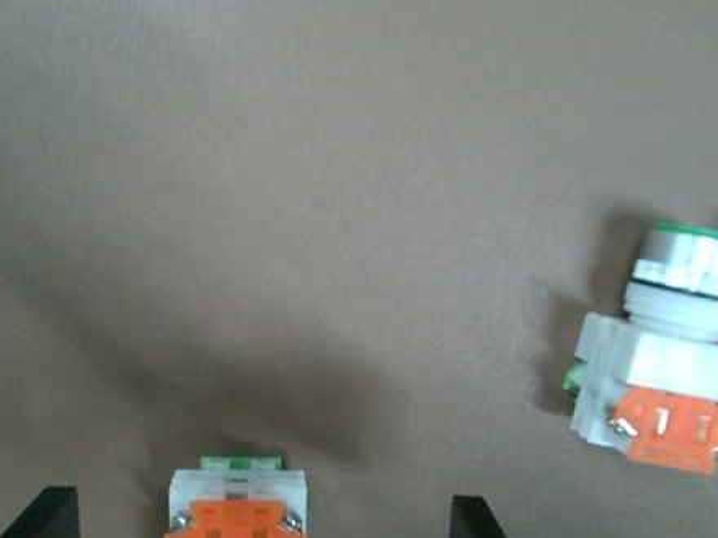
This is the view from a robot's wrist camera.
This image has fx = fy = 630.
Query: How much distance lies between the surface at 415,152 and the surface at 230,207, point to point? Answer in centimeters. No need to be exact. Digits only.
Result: 5
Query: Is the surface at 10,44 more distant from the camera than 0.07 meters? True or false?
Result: True.
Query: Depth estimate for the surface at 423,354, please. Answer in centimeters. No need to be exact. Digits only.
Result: 19
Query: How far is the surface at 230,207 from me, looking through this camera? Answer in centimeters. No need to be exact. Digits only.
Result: 17
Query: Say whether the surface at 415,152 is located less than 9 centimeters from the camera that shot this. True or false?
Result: False.
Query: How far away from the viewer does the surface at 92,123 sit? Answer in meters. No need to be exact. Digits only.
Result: 0.17
